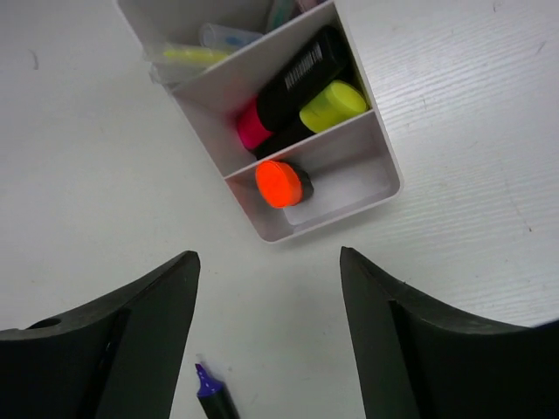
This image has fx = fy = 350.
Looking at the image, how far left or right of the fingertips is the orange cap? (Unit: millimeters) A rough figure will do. 4 to the right
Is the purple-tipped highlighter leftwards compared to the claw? yes
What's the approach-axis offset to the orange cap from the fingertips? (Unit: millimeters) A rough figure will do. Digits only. 62
